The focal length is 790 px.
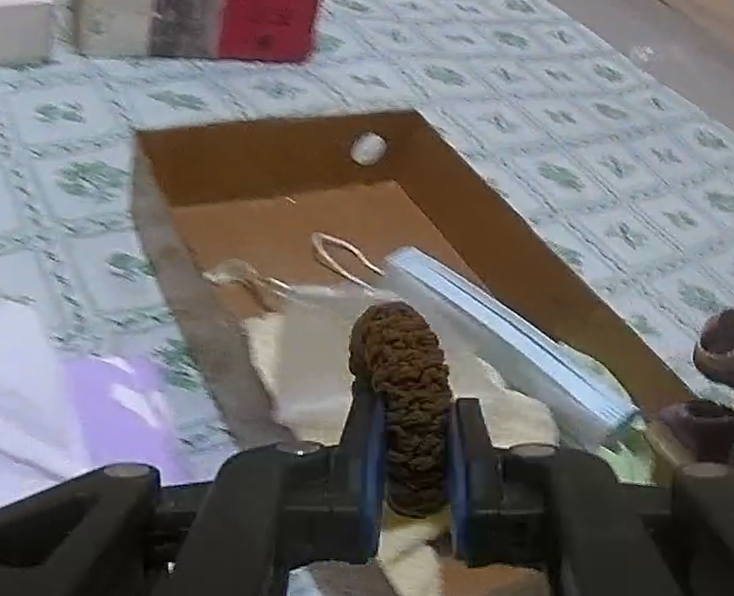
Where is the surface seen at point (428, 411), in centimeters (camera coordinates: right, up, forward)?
(1.1, -2.0, 13.9)

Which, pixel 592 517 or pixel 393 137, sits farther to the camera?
pixel 393 137

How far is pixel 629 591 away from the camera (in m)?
0.067

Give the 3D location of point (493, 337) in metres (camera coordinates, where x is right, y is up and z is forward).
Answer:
(0.067, -0.021, 0.416)

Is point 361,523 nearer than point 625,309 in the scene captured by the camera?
Yes

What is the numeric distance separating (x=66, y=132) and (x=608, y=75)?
69.4cm

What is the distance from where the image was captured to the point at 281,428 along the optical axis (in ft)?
1.088

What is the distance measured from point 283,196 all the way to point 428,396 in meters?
0.426

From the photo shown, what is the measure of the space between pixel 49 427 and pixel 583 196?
20.84 inches

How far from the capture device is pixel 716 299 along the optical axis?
61.6 centimetres

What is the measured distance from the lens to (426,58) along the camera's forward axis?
810 mm

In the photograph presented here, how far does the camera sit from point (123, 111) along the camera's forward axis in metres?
0.581

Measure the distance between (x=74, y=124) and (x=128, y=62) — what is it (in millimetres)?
123

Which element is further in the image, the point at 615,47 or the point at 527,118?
the point at 615,47

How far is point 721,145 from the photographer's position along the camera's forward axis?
876mm

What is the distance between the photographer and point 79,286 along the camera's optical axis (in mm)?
442

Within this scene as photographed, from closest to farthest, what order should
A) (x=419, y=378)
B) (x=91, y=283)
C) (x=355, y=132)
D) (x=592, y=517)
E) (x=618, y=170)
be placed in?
(x=592, y=517) → (x=419, y=378) → (x=91, y=283) → (x=355, y=132) → (x=618, y=170)

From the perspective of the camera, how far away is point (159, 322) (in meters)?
0.439

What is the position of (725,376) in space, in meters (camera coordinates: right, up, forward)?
(0.108, -0.026, 0.221)

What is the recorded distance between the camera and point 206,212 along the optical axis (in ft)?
1.695

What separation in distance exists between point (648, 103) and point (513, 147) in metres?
0.307

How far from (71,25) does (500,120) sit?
1.373 ft

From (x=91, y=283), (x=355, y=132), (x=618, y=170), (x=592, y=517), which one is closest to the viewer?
(x=592, y=517)
